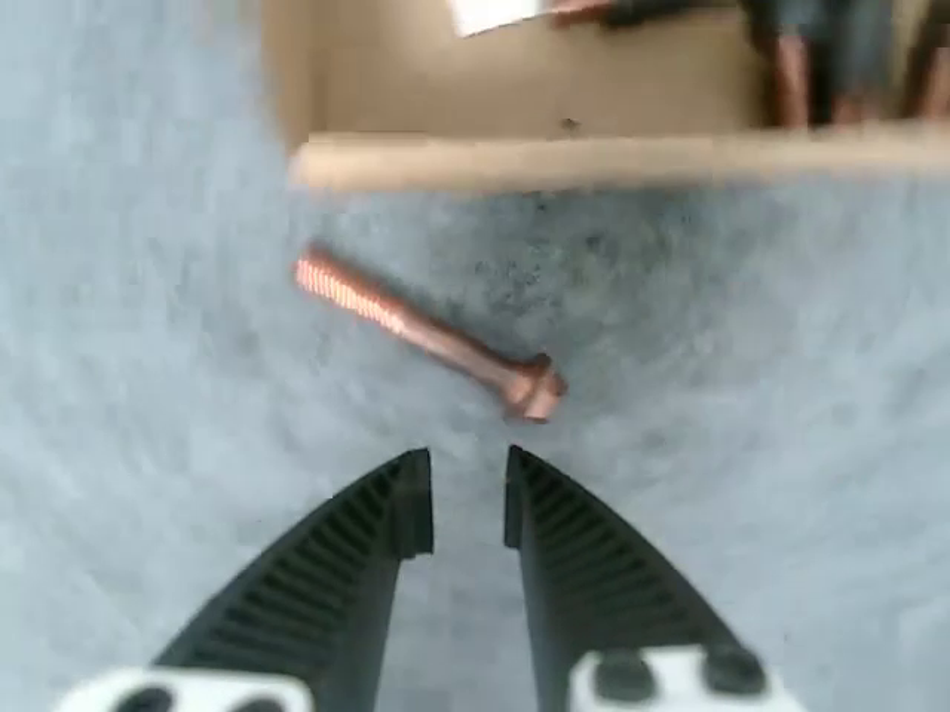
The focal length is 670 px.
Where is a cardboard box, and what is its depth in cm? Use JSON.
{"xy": [391, 103], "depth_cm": 13.3}
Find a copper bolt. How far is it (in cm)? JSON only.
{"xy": [529, 386], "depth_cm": 15.8}
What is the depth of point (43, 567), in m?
0.164
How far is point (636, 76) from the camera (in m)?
0.136
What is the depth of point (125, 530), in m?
0.163
